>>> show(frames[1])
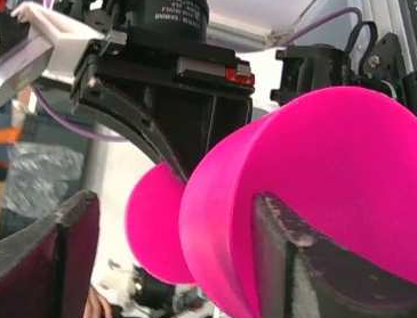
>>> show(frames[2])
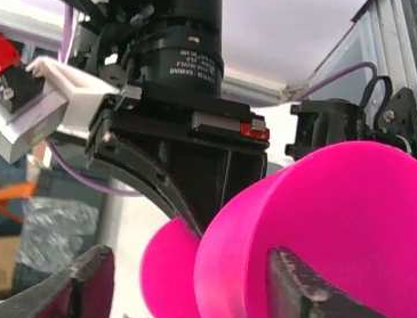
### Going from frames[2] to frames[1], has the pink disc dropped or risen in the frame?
risen

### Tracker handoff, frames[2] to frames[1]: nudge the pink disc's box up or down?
up

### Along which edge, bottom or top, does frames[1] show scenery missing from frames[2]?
bottom

